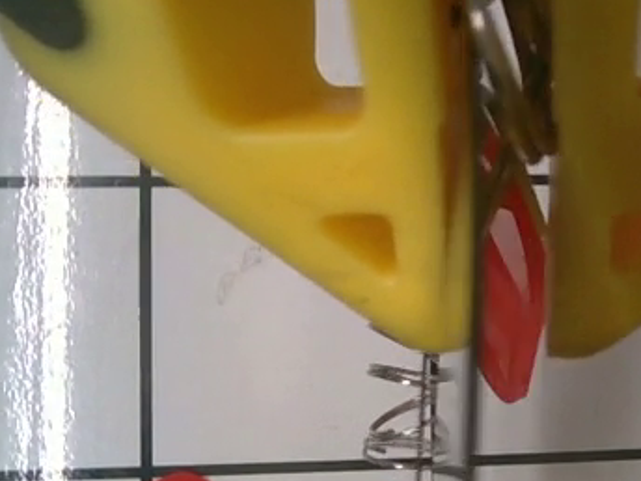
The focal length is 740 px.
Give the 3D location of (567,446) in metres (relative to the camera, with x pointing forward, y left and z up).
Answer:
(0.253, -0.088, -0.073)

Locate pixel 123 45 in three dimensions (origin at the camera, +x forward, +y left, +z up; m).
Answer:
(0.048, 0.012, 0.012)

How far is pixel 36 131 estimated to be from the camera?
0.265 meters

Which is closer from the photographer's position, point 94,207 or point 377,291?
point 377,291

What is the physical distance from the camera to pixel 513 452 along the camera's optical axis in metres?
0.253

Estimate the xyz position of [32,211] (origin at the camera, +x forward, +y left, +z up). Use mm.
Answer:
(263, 97, 10)

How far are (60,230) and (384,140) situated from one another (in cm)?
23.2

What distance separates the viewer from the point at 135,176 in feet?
0.863

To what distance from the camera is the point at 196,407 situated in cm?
25.7

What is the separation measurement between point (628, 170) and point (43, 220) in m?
0.244

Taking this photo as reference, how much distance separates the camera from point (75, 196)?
0.263m

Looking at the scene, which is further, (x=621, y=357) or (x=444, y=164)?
(x=621, y=357)

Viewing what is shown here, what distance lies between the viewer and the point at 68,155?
26.4 cm

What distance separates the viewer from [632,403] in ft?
0.830

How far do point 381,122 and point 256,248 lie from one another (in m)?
0.213

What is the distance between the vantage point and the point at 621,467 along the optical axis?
0.252m

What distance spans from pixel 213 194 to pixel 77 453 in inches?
9.01

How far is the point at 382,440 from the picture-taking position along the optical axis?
255 mm

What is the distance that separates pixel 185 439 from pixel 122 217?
0.079 meters

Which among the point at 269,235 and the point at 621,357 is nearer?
the point at 269,235
